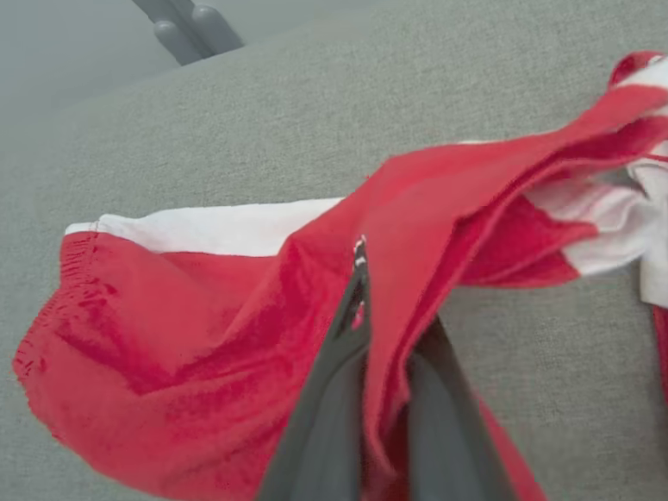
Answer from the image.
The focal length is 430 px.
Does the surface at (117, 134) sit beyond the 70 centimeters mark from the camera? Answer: No.
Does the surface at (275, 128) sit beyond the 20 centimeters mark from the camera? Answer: Yes.
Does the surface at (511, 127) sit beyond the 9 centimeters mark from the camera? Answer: Yes.
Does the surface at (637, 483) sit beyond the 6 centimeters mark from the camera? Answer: Yes.
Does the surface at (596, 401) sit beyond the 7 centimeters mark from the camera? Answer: Yes.
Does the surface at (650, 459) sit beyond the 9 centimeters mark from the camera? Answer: Yes.
